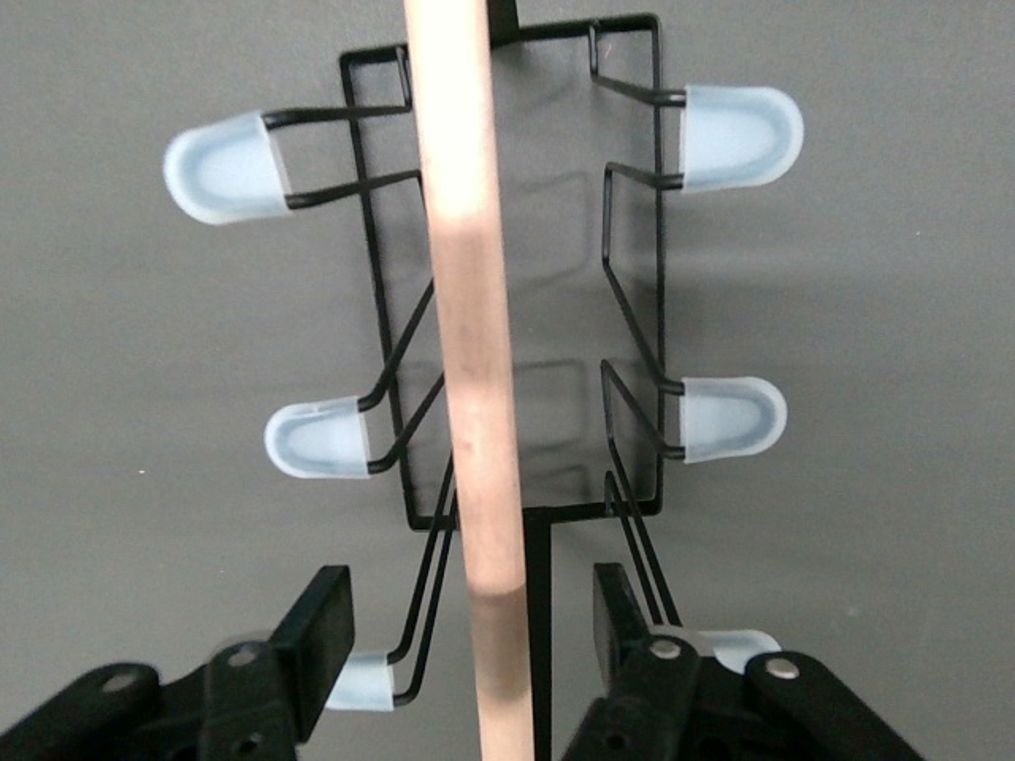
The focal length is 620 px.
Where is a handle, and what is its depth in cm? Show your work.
Pixel: (481, 398)
Opposite edges: (444, 382), (512, 376)
Apparent size = √((512 - 444)² + (382 - 376)²) = 68 px
Real size ≈ 1.3 cm
Depth = focal length · real size / apparent size = 620 · 1.3 / 68 = 11.9 cm
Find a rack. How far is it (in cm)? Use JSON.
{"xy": [625, 286], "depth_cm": 29.1}
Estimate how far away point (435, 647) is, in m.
0.364
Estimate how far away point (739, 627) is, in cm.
35.0
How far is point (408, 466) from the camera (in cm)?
32.6
